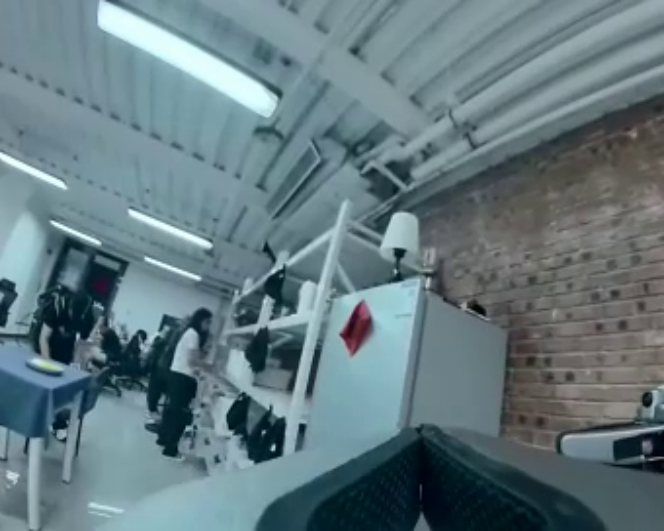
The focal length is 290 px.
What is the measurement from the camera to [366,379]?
2.912 feet

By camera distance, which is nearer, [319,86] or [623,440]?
[623,440]

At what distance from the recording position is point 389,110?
1719mm

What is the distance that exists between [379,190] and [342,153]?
402 mm

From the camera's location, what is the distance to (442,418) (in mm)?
778

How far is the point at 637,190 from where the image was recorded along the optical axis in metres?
0.751

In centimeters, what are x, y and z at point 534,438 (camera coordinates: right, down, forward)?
(71.5, 65.4, 81.9)

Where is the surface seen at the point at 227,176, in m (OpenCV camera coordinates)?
(-1.151, -0.954, 3.217)

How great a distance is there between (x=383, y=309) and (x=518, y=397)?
67.9 centimetres

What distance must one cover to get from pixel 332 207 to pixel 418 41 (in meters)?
1.499

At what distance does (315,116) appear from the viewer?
2.161 metres

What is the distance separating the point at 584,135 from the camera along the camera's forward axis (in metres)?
1.044

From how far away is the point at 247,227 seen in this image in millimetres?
4317

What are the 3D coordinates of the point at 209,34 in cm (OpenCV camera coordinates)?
(-87.9, -150.1, 170.3)

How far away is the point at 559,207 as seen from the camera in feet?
3.512

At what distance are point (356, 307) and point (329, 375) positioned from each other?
0.293 m

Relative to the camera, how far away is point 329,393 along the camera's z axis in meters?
1.056

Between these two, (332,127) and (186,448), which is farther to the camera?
(186,448)

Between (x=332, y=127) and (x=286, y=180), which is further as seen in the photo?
(x=286, y=180)

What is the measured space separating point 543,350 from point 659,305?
46.6 centimetres

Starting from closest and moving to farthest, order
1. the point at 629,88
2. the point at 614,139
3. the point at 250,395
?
the point at 629,88 → the point at 614,139 → the point at 250,395

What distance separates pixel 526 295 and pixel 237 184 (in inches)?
122.26

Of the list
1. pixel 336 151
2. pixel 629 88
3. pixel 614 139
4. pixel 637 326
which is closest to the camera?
pixel 637 326
